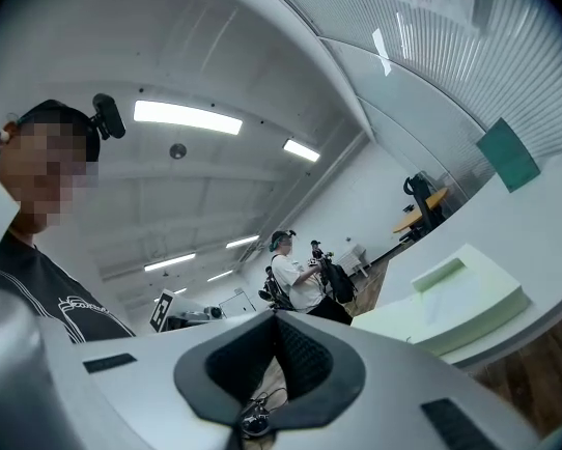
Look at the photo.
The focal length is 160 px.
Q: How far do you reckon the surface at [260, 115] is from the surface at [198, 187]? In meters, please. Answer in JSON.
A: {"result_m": 2.09}
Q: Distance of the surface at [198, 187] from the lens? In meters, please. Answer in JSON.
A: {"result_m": 3.40}
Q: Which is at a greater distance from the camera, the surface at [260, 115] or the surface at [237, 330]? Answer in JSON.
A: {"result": "surface at [260, 115]"}
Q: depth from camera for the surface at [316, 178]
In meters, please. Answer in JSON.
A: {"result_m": 4.54}
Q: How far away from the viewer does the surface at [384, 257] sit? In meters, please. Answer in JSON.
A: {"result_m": 3.97}
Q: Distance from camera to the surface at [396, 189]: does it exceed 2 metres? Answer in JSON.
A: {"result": true}
